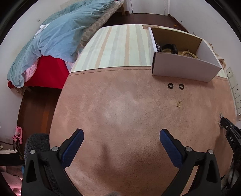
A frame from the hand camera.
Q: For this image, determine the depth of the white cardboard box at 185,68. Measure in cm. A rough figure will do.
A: 15cm
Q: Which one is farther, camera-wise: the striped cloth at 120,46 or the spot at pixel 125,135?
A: the striped cloth at 120,46
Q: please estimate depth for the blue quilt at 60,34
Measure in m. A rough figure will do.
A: 0.23m
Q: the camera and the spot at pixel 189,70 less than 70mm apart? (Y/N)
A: N
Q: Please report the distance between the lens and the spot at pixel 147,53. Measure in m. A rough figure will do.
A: 0.23m
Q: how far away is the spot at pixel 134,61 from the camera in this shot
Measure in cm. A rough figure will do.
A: 22cm
